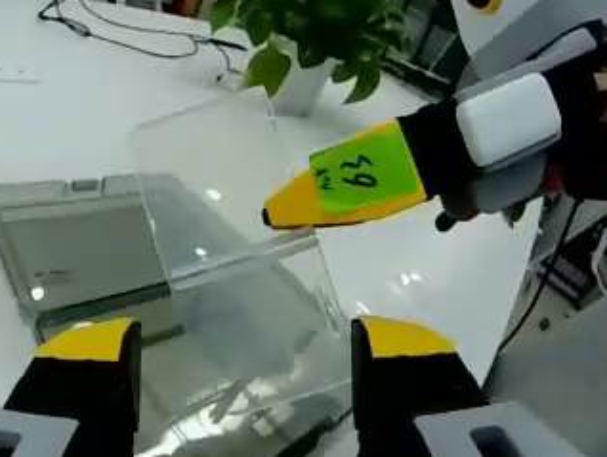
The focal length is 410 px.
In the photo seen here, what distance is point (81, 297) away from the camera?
0.191 meters

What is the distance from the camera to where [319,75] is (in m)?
0.680

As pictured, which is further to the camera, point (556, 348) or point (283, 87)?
point (283, 87)

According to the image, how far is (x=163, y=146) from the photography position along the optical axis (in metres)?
0.140

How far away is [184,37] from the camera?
881mm

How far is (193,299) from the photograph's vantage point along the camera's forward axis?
140mm

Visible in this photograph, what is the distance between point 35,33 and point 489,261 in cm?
82.5

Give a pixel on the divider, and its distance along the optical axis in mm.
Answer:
(212, 159), 140 mm

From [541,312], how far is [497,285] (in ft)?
6.942

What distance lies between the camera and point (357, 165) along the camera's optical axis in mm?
115

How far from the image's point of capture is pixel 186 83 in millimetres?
617

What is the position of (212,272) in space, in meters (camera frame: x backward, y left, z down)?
(-0.140, 0.032, 0.016)

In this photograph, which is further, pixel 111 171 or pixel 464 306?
pixel 464 306

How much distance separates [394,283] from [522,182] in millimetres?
288

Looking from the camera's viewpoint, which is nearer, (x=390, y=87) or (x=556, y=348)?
(x=556, y=348)

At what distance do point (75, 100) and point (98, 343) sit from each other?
1.402 feet

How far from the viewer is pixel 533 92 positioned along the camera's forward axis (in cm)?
10.2

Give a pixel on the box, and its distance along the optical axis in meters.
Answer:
(233, 427), 0.206 meters

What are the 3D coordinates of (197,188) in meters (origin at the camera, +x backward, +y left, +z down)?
(-0.139, 0.038, -0.014)
